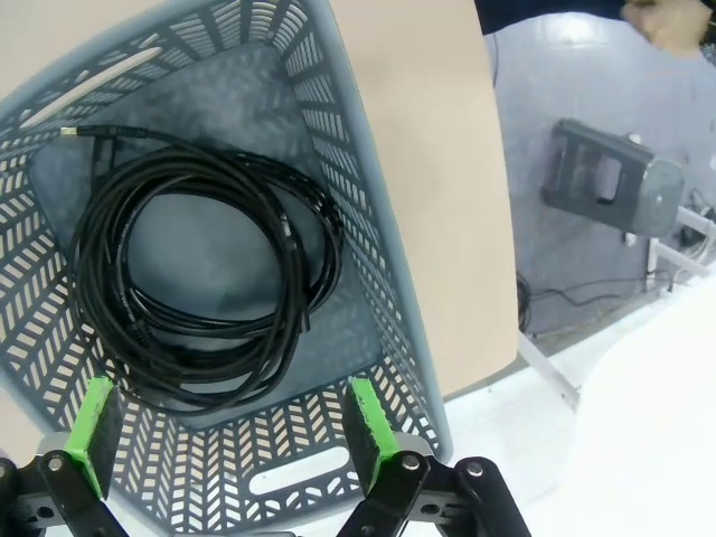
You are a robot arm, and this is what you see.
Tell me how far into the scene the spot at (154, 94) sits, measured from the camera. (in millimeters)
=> 227mm, roughly.
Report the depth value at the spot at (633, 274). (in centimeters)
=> It's roughly 163.0cm from the lens.
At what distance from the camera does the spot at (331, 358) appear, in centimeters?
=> Roughly 35.4cm.
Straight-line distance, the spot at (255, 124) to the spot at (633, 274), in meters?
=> The distance is about 1.957m.
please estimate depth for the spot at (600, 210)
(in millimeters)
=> About 1161mm from the camera.
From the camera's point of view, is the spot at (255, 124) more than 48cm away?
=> no
